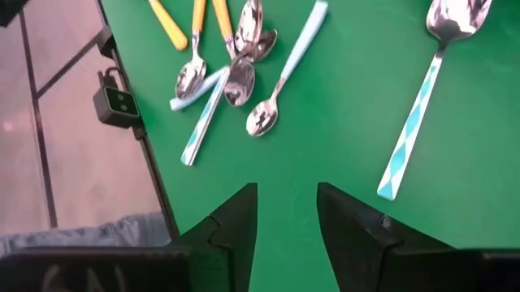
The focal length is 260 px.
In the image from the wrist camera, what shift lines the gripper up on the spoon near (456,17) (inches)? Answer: right by 5.9 and up by 3.2
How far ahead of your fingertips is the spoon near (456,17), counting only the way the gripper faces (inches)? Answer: 5.6
